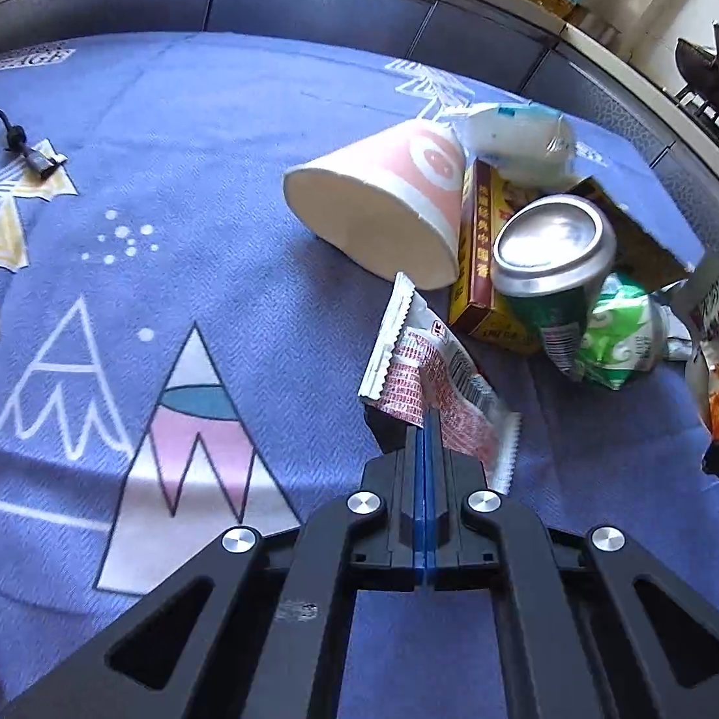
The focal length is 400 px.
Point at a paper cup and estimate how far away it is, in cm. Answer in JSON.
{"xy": [384, 196], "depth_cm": 15.6}
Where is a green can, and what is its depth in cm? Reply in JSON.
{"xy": [554, 252], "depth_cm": 15.1}
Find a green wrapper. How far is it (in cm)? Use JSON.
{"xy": [622, 340], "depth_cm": 17.3}
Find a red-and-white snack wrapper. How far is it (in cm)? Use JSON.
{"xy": [717, 370], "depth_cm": 18.3}
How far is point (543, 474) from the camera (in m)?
0.17
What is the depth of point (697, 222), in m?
0.65
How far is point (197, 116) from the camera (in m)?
0.20
